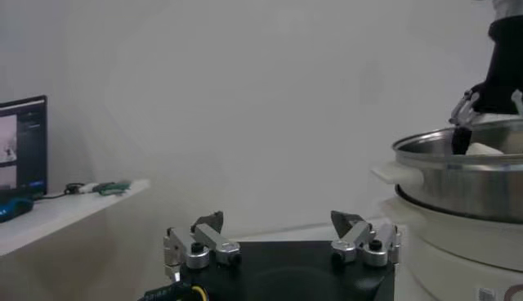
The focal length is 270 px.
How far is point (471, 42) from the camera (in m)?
0.620
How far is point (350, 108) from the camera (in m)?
0.669
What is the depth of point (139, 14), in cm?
69.4
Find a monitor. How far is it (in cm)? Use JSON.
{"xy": [22, 146], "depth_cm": 64.7}
